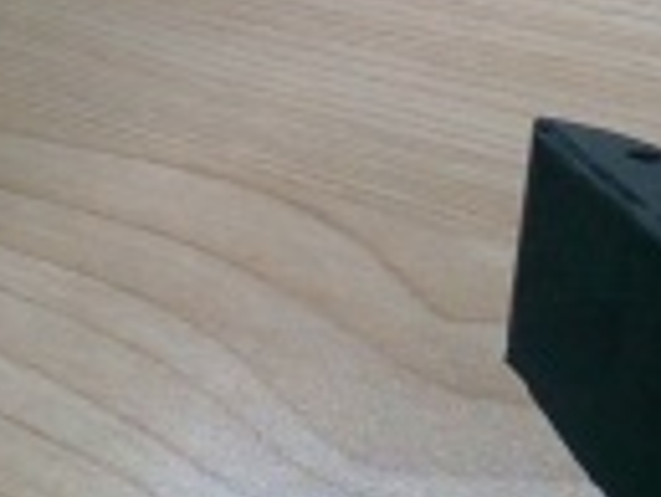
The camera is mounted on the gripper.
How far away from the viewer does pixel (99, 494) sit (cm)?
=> It's about 14.9 cm away.
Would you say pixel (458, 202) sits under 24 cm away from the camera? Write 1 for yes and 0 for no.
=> 1
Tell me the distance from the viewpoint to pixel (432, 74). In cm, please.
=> It's roughly 18.9 cm from the lens.
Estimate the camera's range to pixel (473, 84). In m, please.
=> Estimated at 0.187 m.
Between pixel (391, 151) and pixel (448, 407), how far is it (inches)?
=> Just about 1.8 in.
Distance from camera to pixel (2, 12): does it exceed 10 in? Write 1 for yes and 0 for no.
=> 0
